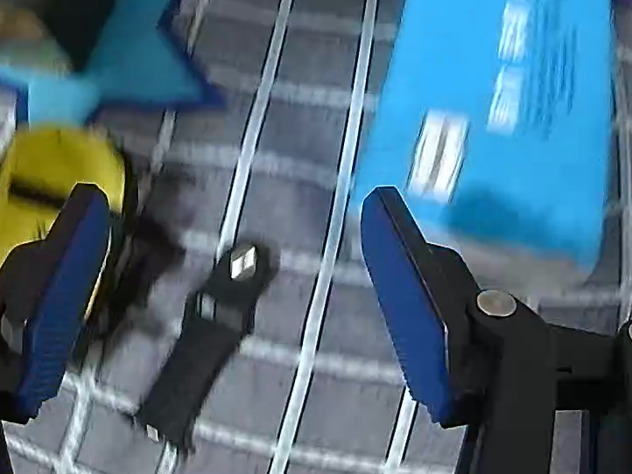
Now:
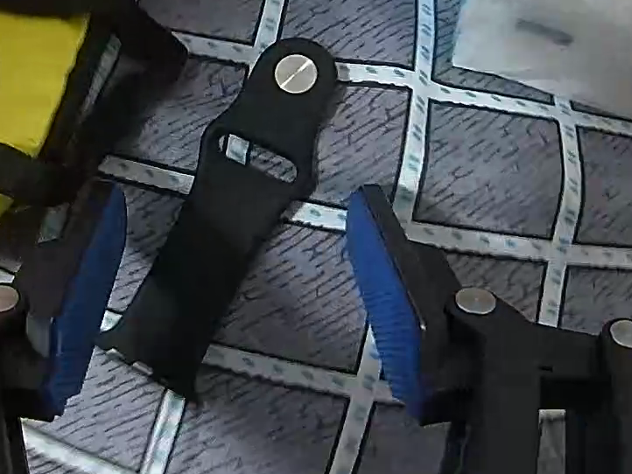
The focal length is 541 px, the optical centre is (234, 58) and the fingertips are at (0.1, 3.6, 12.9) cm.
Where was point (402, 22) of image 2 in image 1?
[319, 223]
